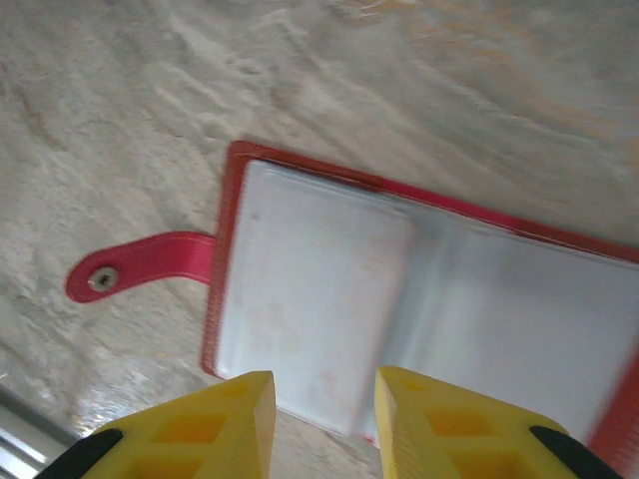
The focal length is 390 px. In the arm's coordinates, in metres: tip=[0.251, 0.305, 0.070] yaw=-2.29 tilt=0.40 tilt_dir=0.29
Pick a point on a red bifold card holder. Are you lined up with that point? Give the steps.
Red bifold card holder: at (342, 271)
Spot straight below the gripper: (368, 311)
Offset right in the image ≈ -0.009 m
Offset up in the image ≈ 0.013 m
Image right, in the arm's axes = (cos(yaw), sin(yaw)) = (cos(-2.29), sin(-2.29)) = (-0.659, -0.752)
Image up, in the arm's axes = (-sin(yaw), cos(yaw)) = (0.752, -0.659)
Move = offset right * image right + offset up * image up = -0.009 * (-0.659, -0.752) + 0.013 * (0.752, -0.659) = (0.016, -0.002) m
New position = tip + move = (0.251, 0.305) + (0.016, -0.002) = (0.267, 0.303) m
Length of the move = sqrt(0.016^2 + (-0.002)^2) = 0.016 m
Lined up (within 0.02 m)? 0.016 < 0.02, so yes
